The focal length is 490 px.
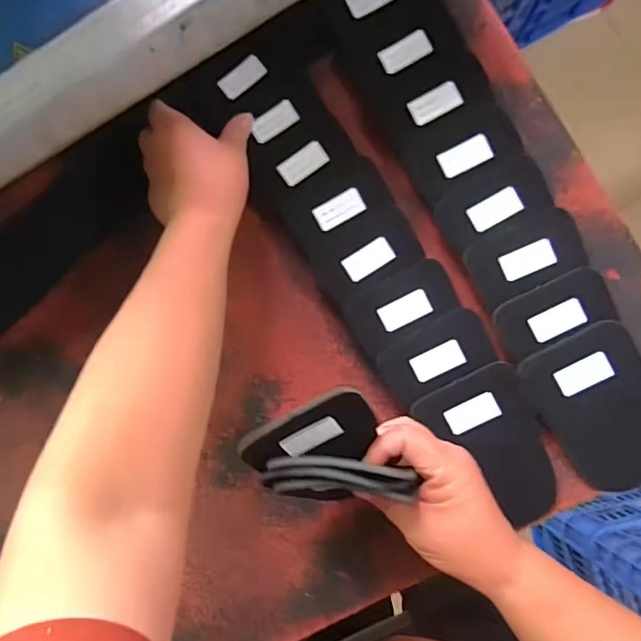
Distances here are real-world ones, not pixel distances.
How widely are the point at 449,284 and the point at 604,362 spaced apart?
0.134 meters

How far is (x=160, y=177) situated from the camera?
0.396m

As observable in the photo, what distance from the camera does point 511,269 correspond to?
0.425 m

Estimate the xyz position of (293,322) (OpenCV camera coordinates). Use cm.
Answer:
(-2.6, 0.4, 43.7)

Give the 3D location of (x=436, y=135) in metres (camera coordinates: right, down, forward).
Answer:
(0.094, -0.151, 0.439)

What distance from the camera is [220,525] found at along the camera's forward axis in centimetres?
41.8

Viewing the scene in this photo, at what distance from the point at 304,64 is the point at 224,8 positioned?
0.361ft

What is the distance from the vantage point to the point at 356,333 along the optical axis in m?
0.425

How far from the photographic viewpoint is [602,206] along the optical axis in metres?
0.435

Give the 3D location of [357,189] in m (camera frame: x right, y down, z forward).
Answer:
(0.029, -0.108, 0.435)

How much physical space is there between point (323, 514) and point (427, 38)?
0.413 m

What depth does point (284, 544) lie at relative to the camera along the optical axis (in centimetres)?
41.5

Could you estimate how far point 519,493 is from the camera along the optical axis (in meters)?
0.420

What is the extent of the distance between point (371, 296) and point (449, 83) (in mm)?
187

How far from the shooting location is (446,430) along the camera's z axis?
410 millimetres

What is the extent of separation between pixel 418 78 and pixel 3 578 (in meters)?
0.463

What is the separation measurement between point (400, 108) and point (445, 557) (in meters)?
0.356

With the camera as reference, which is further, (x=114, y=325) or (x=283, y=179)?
(x=283, y=179)

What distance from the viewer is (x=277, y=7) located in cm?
38.4

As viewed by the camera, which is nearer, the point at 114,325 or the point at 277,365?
the point at 114,325
